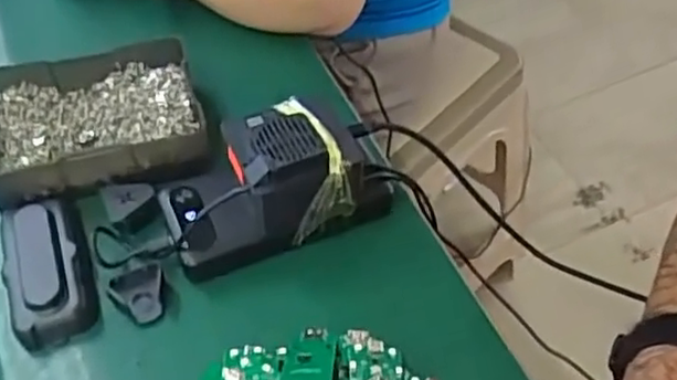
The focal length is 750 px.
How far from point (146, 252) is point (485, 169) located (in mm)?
850

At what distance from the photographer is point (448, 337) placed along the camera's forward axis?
50.8cm

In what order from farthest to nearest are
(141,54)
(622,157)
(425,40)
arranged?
(622,157) > (425,40) > (141,54)

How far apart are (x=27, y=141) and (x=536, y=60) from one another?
1.267 meters

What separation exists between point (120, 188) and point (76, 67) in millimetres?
127

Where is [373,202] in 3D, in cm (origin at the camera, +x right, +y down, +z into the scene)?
(2.5, 0.9, 53.1)

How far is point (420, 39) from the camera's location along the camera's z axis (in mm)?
815

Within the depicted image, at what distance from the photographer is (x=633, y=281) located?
1.309 metres

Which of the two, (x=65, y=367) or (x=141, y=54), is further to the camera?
(x=141, y=54)

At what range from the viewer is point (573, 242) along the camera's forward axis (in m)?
1.377

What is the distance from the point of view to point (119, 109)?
587 mm

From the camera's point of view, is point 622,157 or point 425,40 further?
point 622,157

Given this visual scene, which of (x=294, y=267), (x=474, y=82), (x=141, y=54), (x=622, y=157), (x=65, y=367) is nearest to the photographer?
(x=65, y=367)

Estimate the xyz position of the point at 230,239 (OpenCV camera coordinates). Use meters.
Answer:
(-0.071, 0.032, 0.486)

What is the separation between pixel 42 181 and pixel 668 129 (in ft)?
4.392

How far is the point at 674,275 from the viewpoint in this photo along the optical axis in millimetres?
392

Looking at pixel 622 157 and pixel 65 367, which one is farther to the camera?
pixel 622 157

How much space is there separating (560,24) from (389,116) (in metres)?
1.007

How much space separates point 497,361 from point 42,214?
12.87 inches

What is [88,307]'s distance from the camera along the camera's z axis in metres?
0.477

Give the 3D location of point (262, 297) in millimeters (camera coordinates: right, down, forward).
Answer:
(-52, 73, 505)

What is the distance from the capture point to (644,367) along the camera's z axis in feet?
1.151

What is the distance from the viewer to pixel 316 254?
0.530 metres
